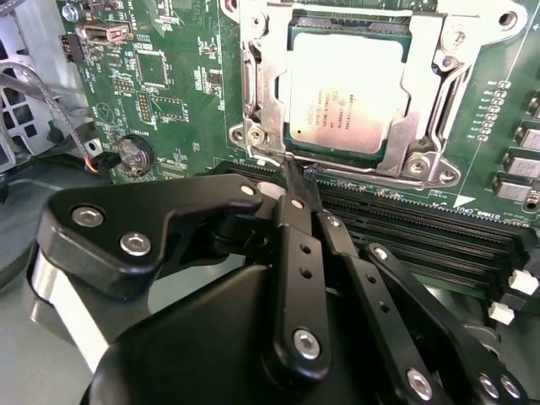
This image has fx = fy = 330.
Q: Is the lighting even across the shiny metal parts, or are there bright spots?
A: There are bright, washed-out reflections on some of the shiny metal parts.
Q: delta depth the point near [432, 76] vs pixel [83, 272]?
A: 4.4cm
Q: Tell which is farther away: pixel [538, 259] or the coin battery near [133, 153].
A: The coin battery near [133, 153]
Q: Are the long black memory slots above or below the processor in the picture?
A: below
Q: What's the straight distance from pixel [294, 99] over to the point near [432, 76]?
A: 5.0cm
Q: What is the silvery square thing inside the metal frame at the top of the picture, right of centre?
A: a computer processor (CPU)
